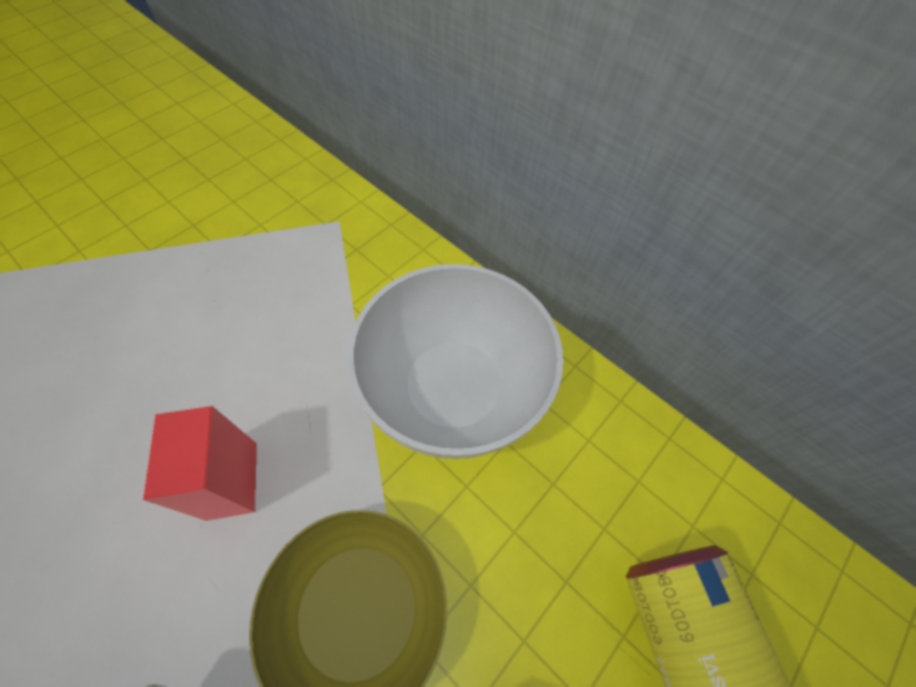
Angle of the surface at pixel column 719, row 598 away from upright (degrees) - 87 deg
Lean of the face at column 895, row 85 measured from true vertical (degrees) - 0 deg
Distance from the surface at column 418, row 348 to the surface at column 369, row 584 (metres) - 0.149 m
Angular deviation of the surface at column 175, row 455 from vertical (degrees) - 90 deg
